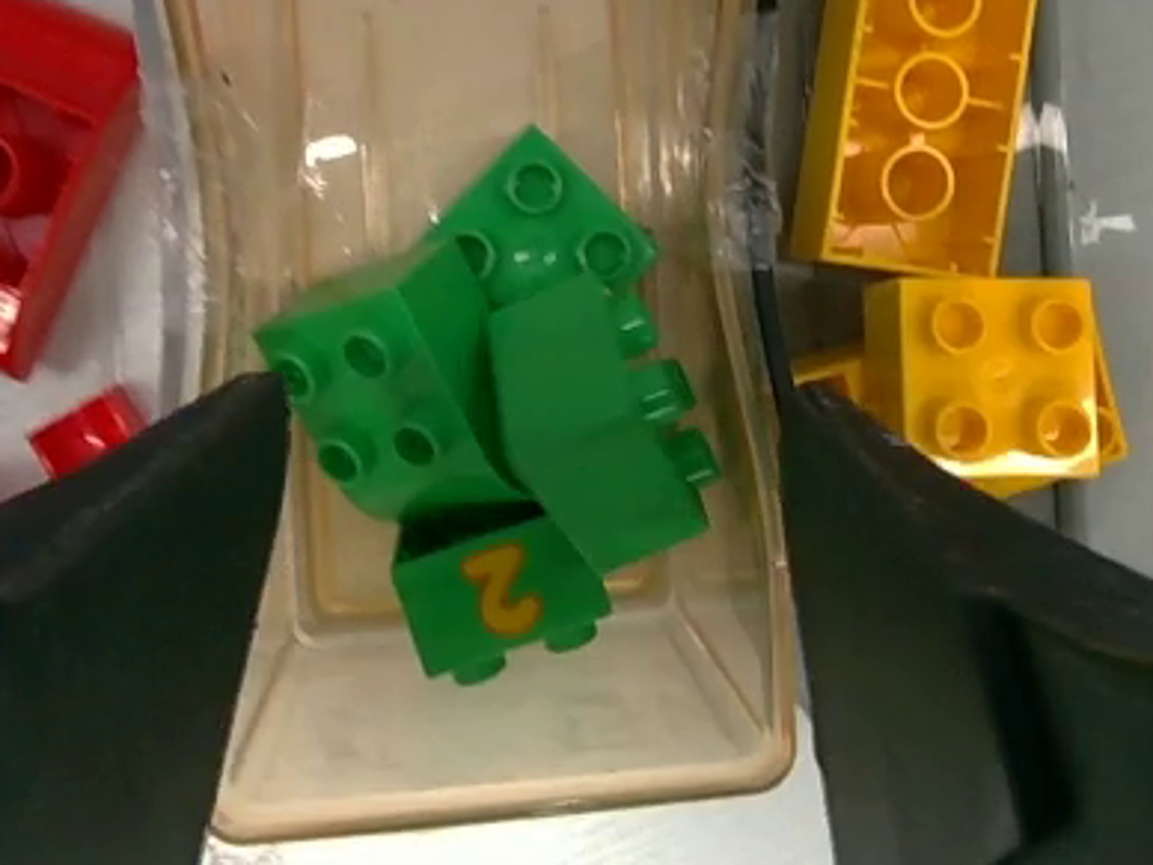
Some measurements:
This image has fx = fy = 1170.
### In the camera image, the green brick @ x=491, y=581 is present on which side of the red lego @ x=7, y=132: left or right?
Right

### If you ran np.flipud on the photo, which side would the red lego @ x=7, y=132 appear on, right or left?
Left

